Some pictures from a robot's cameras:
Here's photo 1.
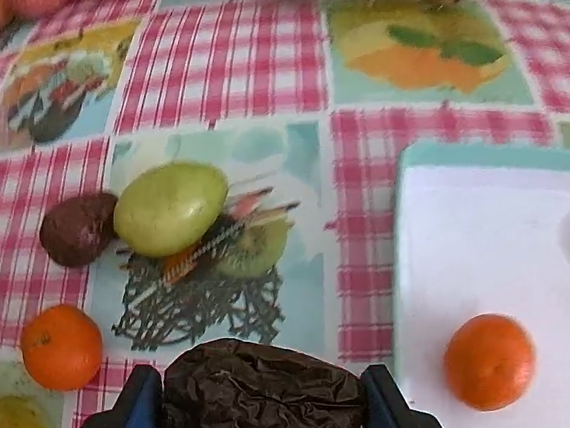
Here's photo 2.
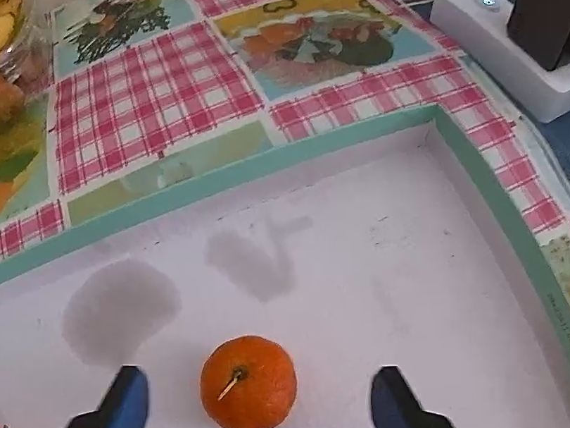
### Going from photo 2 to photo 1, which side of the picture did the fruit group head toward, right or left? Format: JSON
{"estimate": "right"}

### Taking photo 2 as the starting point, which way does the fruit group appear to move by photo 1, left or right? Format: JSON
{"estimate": "right"}

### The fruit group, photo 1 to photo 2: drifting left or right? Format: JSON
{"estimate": "left"}

